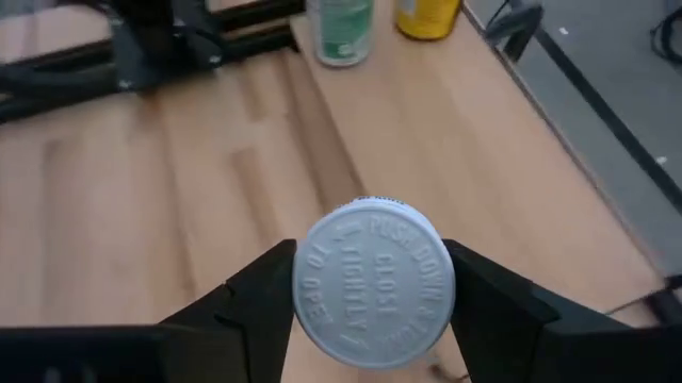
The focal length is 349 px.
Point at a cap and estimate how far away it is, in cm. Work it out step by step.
Pixel: (371, 287)
Edge pixels: (333, 212), (413, 359)
Apparent size = √((413 − 333)² + (359 − 212)²) = 167 px
True size ≈ 4.4 cm
Distance from the camera = focal length × true size / apparent size = 349 × 4.4 / 167 = 9.2 cm
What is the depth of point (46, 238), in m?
0.352
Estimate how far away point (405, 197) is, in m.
0.318
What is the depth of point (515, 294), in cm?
7.0
